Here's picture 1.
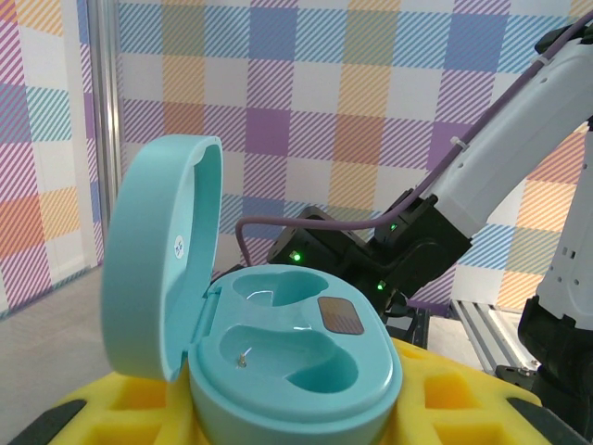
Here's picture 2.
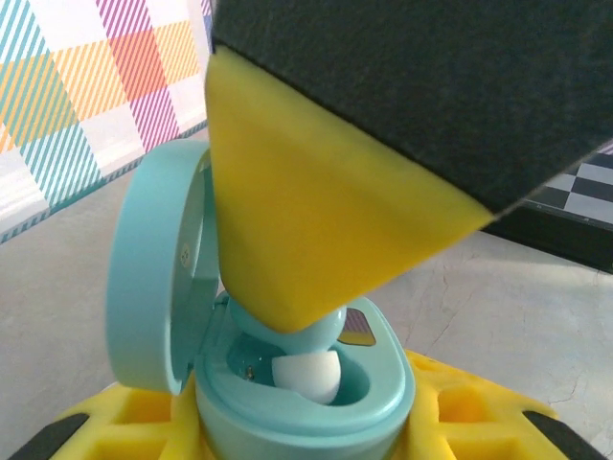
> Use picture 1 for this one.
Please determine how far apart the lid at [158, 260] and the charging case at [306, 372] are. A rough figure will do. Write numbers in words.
Thirty-four millimetres
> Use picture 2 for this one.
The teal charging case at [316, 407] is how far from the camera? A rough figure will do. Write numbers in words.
Fifty-three millimetres
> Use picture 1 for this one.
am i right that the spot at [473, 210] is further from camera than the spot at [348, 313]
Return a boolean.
True
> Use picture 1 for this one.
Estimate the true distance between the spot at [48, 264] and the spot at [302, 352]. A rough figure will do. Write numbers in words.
Seven hundred forty-three millimetres
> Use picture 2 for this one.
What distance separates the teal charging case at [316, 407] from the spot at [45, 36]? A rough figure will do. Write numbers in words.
Five hundred sixty-six millimetres
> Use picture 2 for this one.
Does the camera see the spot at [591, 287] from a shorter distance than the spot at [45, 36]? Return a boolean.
True
